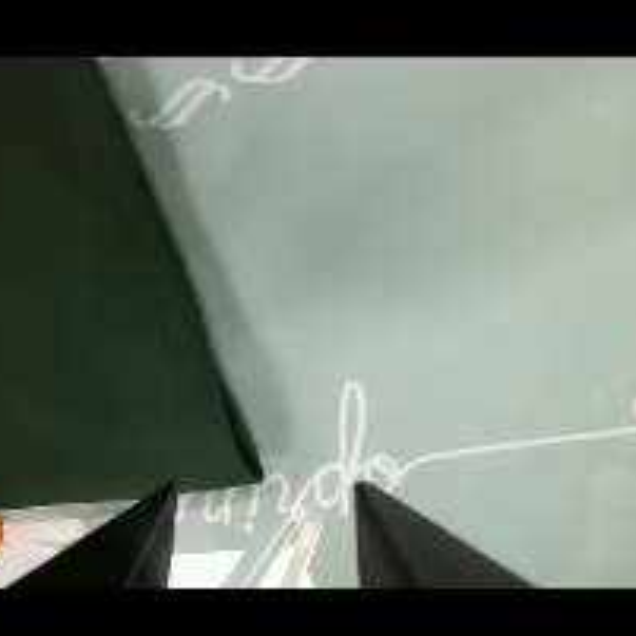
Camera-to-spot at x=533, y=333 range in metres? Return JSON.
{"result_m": 0.201}
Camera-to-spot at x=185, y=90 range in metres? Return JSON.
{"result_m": 0.212}
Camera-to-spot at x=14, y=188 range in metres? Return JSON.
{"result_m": 0.232}
